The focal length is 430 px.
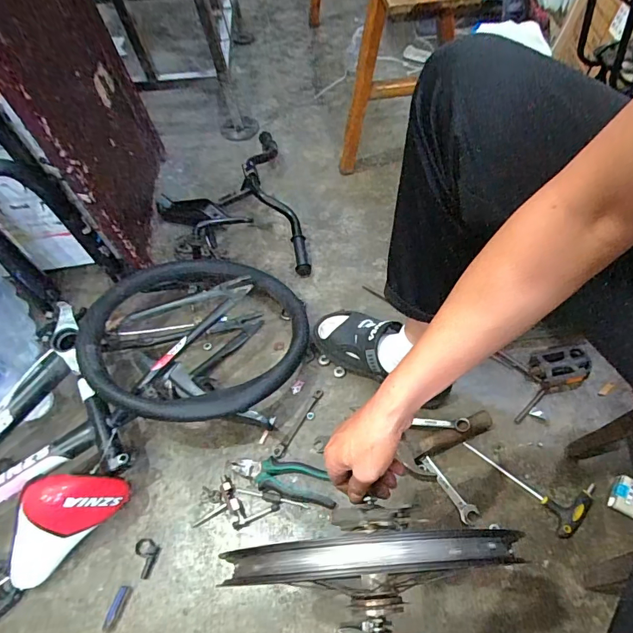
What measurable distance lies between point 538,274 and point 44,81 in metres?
0.814

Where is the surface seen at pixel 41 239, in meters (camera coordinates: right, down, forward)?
(-0.519, -0.138, 0.918)

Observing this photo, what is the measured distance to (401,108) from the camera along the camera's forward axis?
50.07 inches

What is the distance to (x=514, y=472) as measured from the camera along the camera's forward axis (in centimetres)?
64.6

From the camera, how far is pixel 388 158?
45.94 inches

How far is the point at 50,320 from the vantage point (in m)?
0.948

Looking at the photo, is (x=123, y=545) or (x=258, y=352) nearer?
(x=123, y=545)

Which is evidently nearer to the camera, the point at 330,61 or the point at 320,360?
the point at 320,360

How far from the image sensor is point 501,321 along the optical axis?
34.9 cm

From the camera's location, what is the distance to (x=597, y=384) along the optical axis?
71.8 cm

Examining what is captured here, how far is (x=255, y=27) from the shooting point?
151.0 centimetres

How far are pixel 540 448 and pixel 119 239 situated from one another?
0.856m

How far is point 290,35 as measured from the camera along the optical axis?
5.051ft

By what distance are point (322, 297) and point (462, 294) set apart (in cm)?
56.6

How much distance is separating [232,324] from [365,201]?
45.4 cm

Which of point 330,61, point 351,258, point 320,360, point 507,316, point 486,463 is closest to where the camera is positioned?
point 507,316

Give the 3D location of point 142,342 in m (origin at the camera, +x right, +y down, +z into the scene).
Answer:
(-0.319, 0.055, 0.844)

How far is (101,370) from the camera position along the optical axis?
0.705 metres

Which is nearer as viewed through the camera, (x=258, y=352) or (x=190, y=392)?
(x=190, y=392)

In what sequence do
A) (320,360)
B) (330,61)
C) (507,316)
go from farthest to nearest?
(330,61) → (320,360) → (507,316)

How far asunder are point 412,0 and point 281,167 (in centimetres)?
50.1

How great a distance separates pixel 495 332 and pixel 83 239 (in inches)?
31.41

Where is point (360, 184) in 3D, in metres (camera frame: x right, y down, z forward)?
(0.120, -0.323, 1.105)
